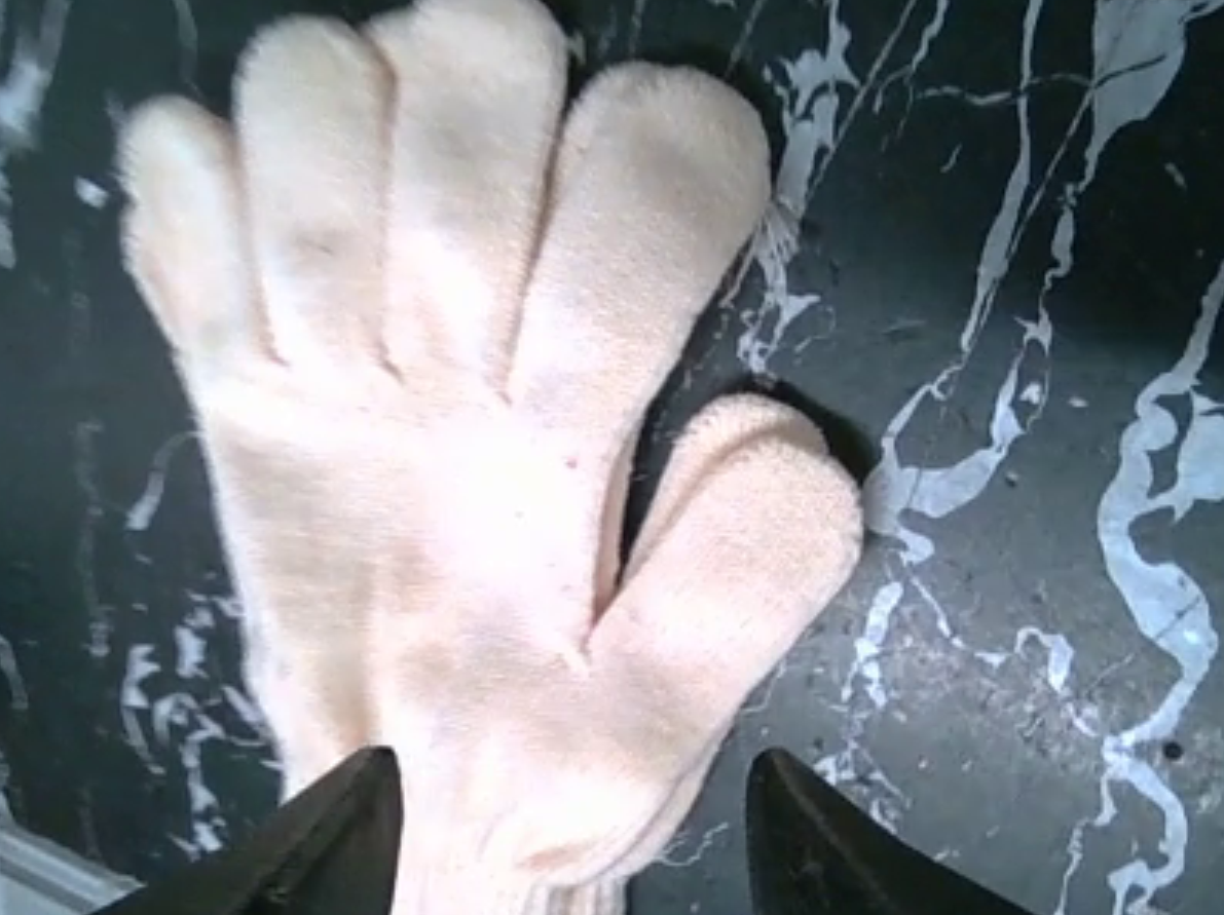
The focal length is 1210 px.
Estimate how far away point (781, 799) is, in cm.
12.7
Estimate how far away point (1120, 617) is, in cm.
20.7
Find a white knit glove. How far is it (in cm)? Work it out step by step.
Location: (423, 297)
Opposite edges: (392, 15), (639, 868)
Size in pixels = sqrt((639 - 392)**2 + (868 - 15)**2) = 888 px
Real size ~ 17.3 cm
Distance from the camera = focal length * real size / size in pixels = 1210 * 17.3 / 888 = 23.6 cm
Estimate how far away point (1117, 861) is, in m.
0.22
